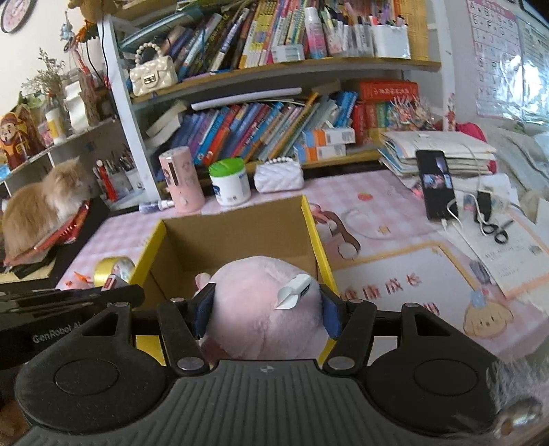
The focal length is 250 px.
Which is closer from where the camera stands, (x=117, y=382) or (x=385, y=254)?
(x=117, y=382)

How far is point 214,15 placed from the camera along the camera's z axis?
0.500 metres

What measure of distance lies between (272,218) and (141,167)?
48.2 cm

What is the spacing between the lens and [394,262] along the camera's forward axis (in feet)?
1.280

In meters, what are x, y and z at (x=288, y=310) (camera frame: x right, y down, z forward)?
(0.010, 0.036, 0.108)

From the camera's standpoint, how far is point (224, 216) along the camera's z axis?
40.2 centimetres

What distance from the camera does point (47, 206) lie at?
1.987 ft

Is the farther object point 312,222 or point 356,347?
point 312,222

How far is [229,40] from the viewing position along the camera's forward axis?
56.1cm

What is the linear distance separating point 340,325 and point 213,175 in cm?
56.8

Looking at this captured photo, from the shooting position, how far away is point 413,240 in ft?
1.386

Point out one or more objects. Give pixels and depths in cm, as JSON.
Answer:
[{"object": "pink plush toy", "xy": [260, 301], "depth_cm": 11.0}]

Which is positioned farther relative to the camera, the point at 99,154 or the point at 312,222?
the point at 99,154

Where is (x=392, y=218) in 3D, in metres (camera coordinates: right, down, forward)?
(0.267, -0.022, 0.492)

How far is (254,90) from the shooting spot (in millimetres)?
683

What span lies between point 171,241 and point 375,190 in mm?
486

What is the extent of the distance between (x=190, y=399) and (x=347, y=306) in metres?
0.073

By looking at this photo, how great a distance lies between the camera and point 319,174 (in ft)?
2.353
